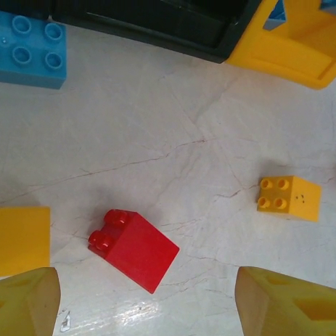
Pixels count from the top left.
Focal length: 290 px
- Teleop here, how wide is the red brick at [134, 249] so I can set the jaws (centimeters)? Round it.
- Maybe 3cm.
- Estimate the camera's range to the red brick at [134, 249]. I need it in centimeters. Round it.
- 16cm, roughly.
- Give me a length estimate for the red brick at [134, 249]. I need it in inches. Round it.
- Around 2in, longest side.
